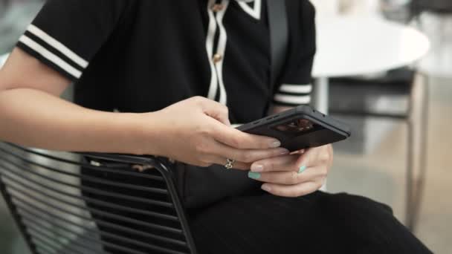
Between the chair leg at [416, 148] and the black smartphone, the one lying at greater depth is the chair leg.
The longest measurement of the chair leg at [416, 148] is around 0.48 m.
